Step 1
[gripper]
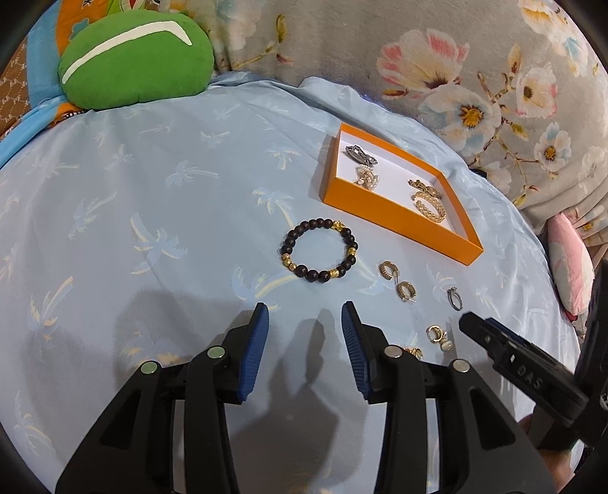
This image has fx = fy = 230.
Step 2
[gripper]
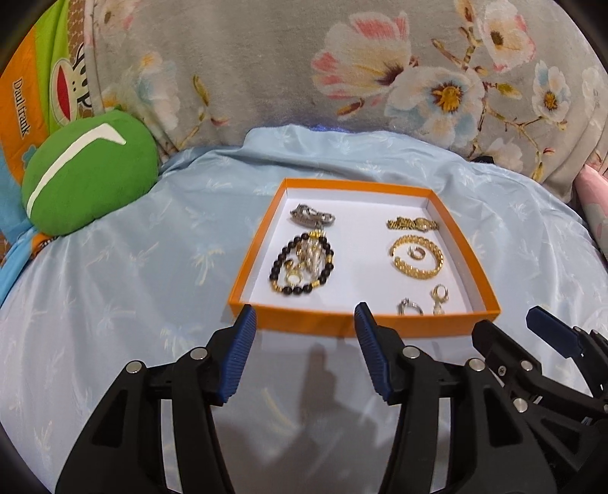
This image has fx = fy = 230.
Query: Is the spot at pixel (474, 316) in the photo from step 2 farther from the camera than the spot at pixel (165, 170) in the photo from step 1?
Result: no
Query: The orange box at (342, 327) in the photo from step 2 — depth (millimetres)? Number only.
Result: 148
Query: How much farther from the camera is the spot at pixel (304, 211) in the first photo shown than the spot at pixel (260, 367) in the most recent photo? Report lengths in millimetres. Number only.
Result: 65
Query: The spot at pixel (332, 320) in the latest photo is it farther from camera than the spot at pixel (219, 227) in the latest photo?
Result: no
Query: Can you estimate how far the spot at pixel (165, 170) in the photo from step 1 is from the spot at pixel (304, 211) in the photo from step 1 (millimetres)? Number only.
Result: 138
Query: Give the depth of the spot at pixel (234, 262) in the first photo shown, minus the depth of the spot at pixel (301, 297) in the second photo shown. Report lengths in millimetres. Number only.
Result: -42
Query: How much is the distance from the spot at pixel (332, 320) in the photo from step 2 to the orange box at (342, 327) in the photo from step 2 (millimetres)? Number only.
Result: 11
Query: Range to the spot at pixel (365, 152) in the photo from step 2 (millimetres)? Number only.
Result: 359
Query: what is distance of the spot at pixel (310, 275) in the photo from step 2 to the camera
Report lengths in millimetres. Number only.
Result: 207
